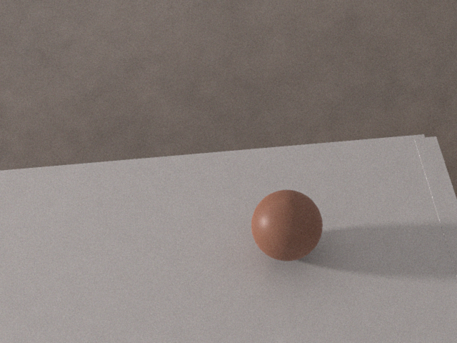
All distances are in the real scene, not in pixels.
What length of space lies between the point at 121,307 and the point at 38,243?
0.074 m

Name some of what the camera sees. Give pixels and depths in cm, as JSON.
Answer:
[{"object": "ball", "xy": [286, 225], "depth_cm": 68.3}]

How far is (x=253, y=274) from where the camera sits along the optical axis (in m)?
0.706

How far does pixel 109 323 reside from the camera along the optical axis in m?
0.682

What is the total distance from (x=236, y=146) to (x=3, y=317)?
2.312ft

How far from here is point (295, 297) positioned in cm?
69.3

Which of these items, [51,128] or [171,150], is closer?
[51,128]

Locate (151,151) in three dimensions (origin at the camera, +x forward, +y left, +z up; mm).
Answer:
(1322, 87, 23)

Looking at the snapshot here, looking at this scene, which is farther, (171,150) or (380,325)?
(171,150)

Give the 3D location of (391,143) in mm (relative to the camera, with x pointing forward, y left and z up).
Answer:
(781, -109, 18)

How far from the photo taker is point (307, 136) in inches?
55.04

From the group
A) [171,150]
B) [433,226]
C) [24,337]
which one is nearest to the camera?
[24,337]

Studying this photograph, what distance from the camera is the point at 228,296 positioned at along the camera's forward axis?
2.279 ft

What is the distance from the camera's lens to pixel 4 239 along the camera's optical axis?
0.728 m

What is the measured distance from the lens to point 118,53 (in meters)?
1.208

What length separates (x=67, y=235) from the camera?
2.394ft

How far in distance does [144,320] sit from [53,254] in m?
0.077

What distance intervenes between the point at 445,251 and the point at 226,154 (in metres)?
0.158
